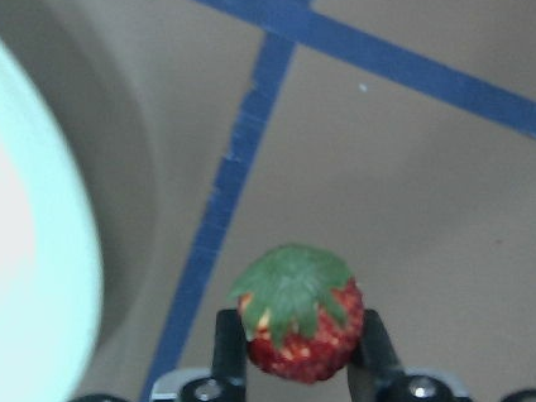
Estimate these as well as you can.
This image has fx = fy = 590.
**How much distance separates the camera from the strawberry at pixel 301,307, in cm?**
It's roughly 12.9 cm from the lens.

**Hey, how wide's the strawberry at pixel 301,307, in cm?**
About 2.8 cm across.

